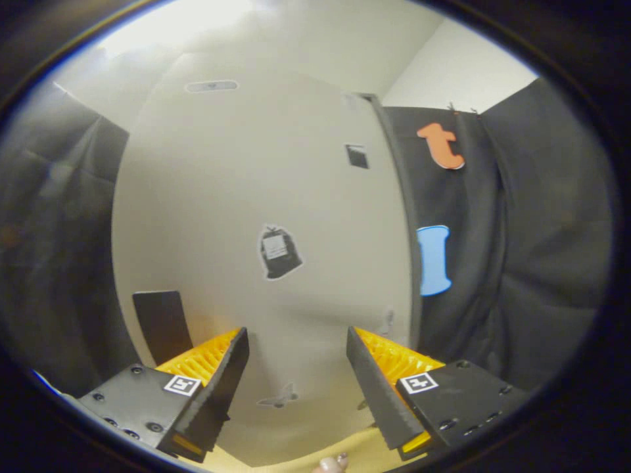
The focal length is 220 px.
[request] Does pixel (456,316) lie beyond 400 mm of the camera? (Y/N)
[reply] Y
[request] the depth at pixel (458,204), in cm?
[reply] 76.7 cm
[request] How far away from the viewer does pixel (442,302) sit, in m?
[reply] 0.757 m
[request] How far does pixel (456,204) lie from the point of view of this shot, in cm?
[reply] 77.0 cm
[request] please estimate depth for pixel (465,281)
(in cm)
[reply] 73.7 cm
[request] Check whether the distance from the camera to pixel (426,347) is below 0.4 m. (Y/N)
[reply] N
